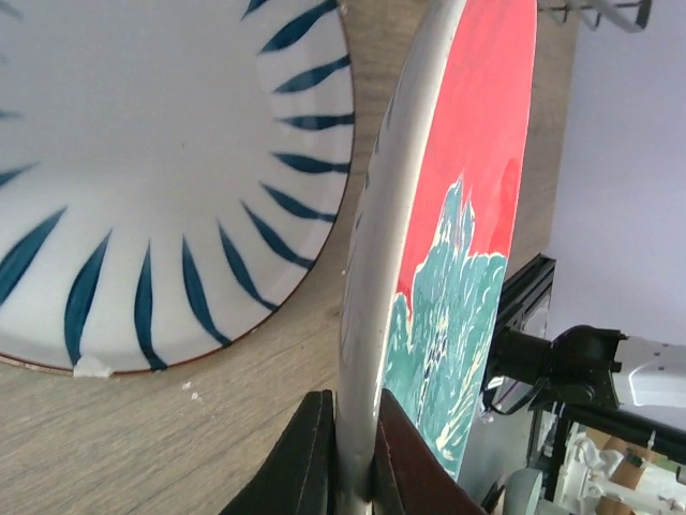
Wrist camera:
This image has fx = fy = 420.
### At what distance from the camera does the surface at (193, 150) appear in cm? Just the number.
17.3

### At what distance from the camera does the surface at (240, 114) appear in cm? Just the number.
18.7

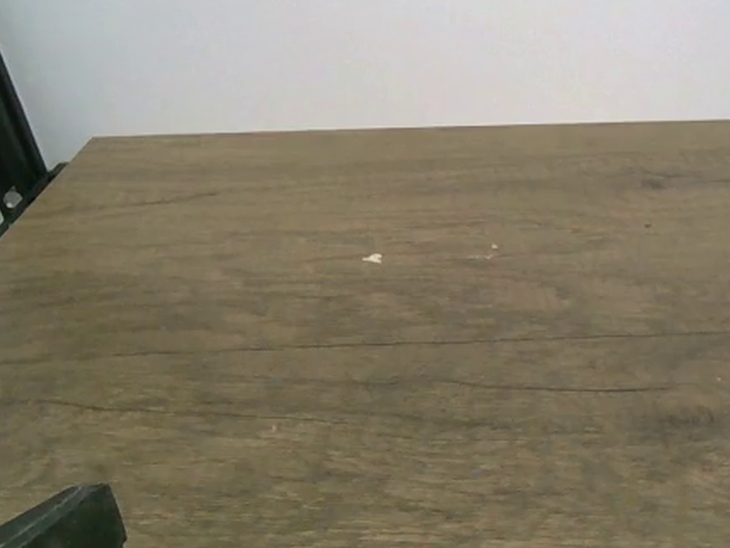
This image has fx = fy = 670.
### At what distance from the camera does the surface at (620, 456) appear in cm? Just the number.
23.1

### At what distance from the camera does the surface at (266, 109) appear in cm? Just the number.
47.9

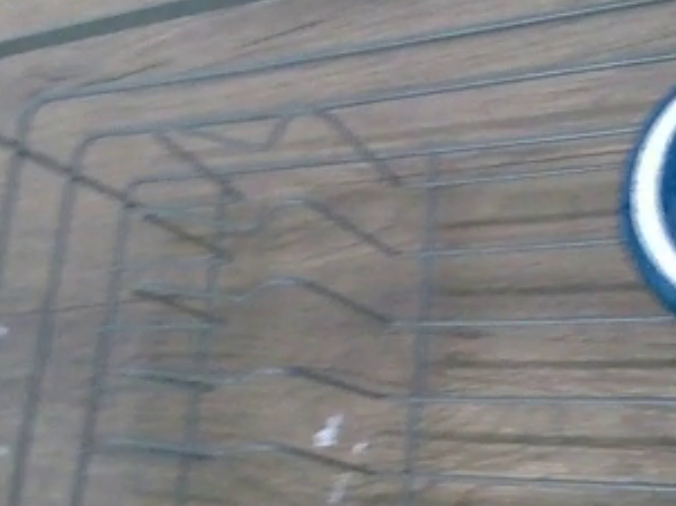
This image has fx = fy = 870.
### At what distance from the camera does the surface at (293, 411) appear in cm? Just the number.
39.2

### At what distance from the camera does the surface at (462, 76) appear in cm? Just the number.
39.9

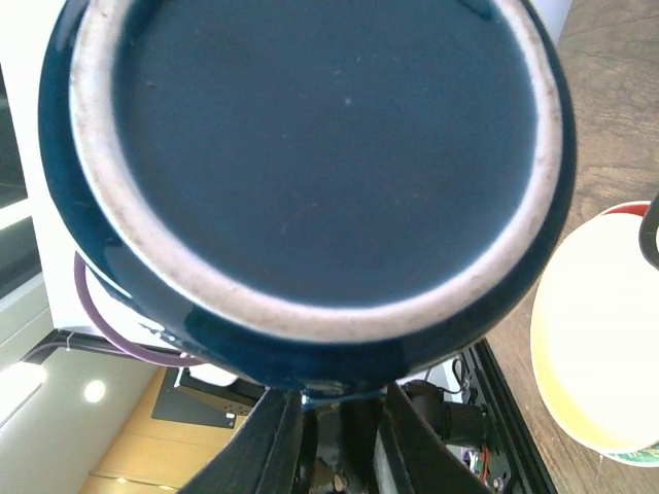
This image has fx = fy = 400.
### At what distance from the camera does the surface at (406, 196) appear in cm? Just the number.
7.0

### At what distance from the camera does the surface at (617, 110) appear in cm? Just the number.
43.6

